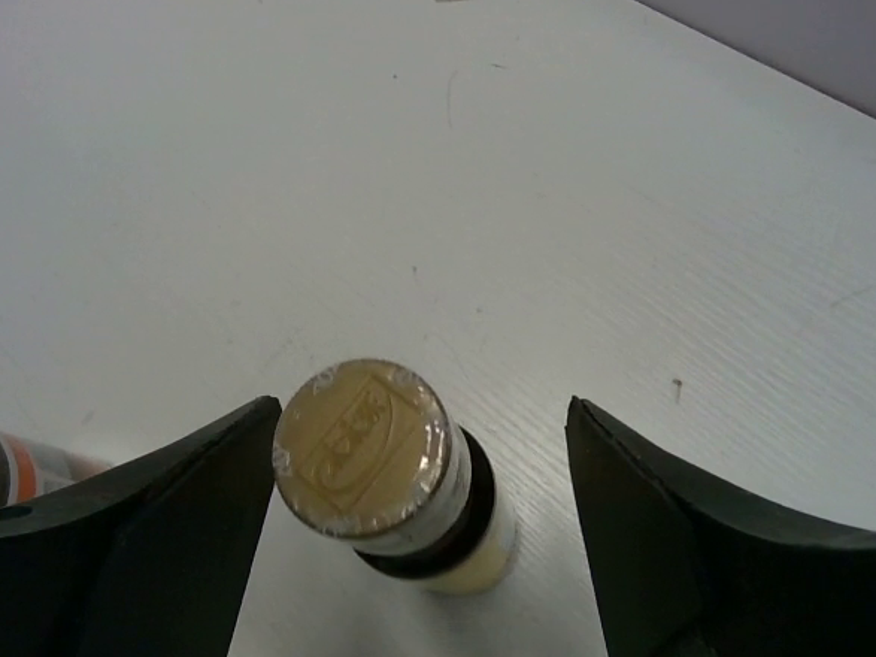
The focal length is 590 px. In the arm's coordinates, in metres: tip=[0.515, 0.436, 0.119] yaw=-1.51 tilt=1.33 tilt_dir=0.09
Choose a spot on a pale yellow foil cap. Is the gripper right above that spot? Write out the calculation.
Pale yellow foil cap: at (367, 456)
Spot straight below the gripper: (459, 488)
Gap right in the picture ≈ 0.001 m
Gap up in the picture ≈ -0.026 m (measured in the arm's xy plane; from this camera angle, the point appears above the landing spot)
Picture right, in the arm's axes = (cos(yaw), sin(yaw)) = (cos(-1.51), sin(-1.51)) = (0.061, -0.998)
Picture up, in the arm's axes = (-sin(yaw), cos(yaw)) = (0.998, 0.061)
Move = gap right · picture right + gap up · picture up = 0.001 · (0.061, -0.998) + (-0.026) · (0.998, 0.061) = (-0.026, -0.003) m
New position = tip + move = (0.515, 0.436) + (-0.026, -0.003) = (0.489, 0.433) m
Length of the move = √((-0.026)² + (-0.003)²) = 0.026 m
Lined up (within 0.02 m)? 0.026 ≥ 0.02, so no
